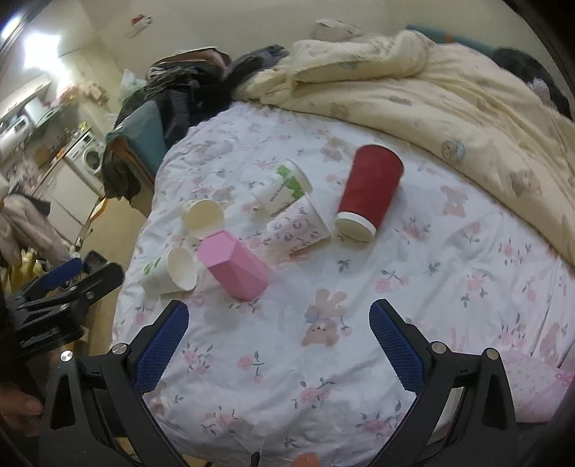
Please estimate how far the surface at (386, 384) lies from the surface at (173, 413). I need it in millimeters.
265 millimeters

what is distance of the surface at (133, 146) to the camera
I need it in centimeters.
49.7 centimeters

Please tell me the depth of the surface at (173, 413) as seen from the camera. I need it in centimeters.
20.0 centimeters

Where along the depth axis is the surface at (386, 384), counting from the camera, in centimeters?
17.3 centimeters

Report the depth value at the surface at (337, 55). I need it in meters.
0.395 meters

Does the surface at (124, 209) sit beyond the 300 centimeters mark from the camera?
Nope

